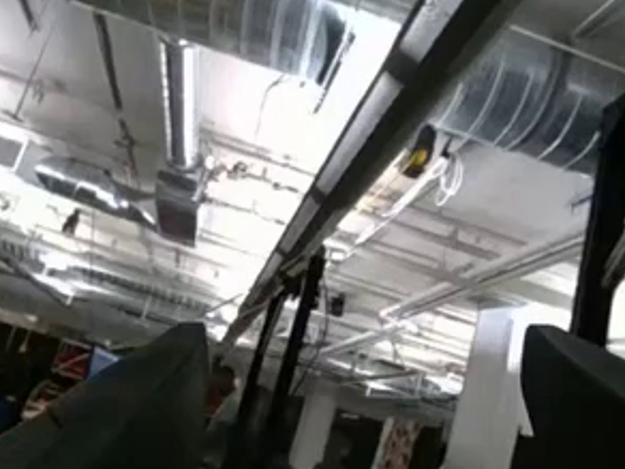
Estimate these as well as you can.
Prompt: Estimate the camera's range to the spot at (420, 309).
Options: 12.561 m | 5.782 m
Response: 5.782 m

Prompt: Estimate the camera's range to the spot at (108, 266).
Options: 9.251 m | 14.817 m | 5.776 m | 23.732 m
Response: 5.776 m

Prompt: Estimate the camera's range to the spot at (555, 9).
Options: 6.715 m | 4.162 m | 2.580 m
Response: 2.580 m

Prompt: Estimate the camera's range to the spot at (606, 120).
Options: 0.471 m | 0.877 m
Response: 0.877 m

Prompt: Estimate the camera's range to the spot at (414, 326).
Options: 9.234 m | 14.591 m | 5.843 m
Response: 5.843 m

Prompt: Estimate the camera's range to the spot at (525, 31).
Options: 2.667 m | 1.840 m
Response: 2.667 m

